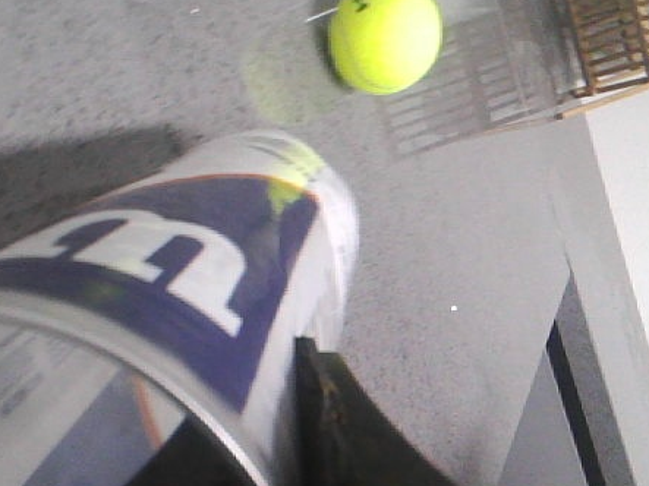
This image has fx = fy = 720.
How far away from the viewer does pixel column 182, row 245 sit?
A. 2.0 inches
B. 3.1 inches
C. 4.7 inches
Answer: C.
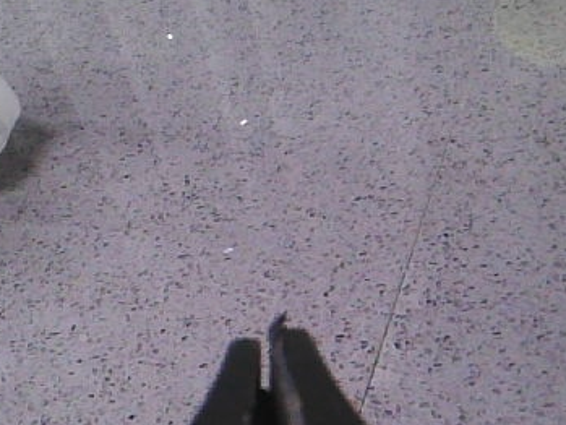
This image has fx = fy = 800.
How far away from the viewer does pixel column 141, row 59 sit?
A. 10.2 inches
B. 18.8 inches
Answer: B.
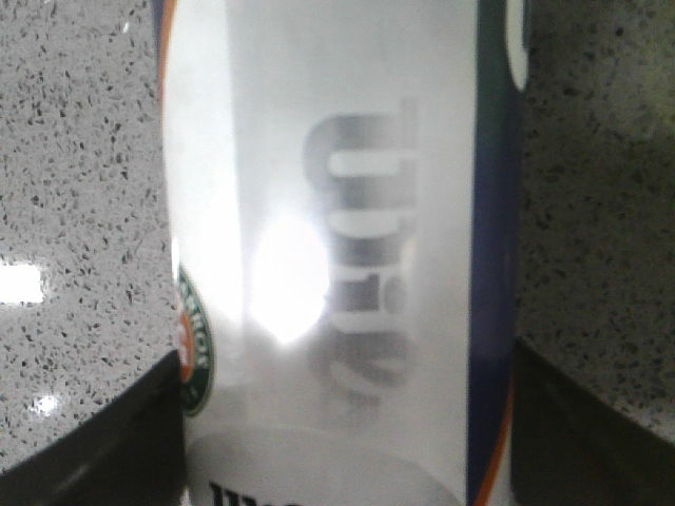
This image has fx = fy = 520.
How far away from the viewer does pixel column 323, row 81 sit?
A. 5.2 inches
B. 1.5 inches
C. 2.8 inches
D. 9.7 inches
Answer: C.
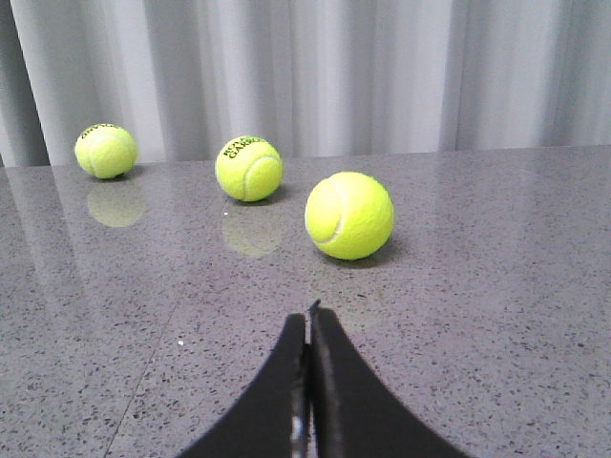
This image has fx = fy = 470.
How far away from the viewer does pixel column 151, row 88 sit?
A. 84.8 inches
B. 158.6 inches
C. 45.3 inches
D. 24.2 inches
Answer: D.
